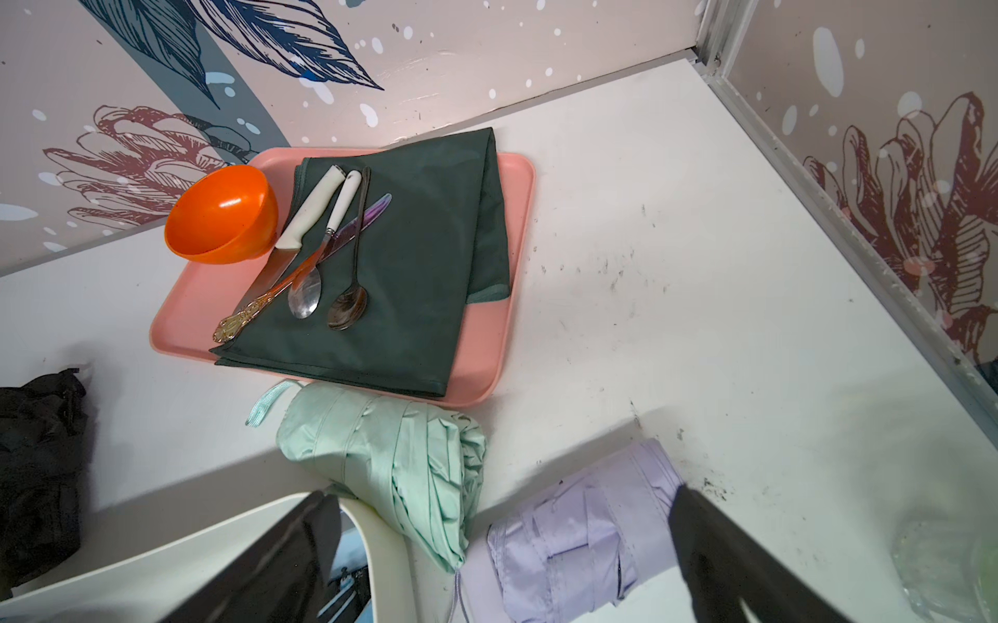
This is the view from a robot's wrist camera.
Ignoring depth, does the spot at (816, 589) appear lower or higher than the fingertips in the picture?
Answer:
Lower.
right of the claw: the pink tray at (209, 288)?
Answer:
No.
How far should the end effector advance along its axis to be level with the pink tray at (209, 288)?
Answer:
~11.6 inches.
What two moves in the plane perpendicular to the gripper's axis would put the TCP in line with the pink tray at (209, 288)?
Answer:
Left 13.1 inches, down 2.7 inches.
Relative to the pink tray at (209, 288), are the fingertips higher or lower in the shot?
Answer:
Lower.
